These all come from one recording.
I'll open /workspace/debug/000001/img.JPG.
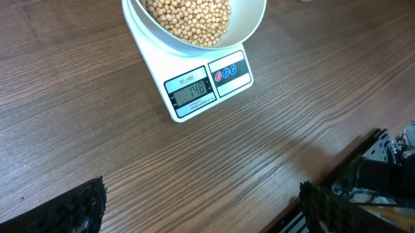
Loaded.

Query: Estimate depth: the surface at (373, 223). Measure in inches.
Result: 2.4
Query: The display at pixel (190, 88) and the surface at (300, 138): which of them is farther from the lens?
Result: surface at (300, 138)
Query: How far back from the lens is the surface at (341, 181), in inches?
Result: 16.5
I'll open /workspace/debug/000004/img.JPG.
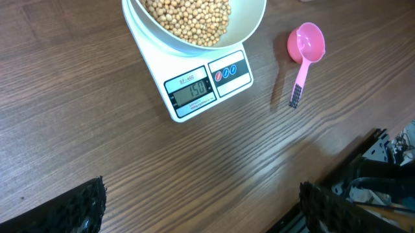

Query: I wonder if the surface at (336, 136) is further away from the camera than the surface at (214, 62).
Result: yep
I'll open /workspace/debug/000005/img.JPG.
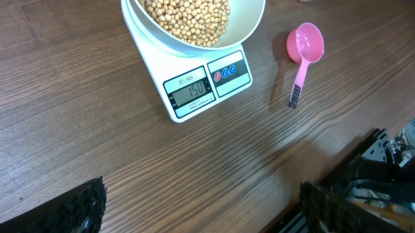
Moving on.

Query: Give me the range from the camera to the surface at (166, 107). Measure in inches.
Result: 11.3
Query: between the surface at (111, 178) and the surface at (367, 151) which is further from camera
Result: surface at (367, 151)
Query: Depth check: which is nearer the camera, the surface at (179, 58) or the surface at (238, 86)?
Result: surface at (179, 58)
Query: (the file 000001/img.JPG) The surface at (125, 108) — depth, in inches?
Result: 11.0
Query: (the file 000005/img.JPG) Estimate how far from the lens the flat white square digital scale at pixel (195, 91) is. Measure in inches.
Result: 11.9
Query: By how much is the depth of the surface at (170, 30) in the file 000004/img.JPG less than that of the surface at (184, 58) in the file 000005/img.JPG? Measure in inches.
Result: 1.6
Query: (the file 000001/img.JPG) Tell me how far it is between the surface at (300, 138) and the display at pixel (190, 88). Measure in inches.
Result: 9.9
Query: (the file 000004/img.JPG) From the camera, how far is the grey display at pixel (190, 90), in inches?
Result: 11.8
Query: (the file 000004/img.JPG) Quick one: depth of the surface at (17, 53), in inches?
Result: 9.2
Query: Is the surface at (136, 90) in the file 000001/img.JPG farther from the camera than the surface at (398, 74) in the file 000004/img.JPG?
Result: nope
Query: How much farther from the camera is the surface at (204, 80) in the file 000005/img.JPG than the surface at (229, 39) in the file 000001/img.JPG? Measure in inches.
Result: 1.6
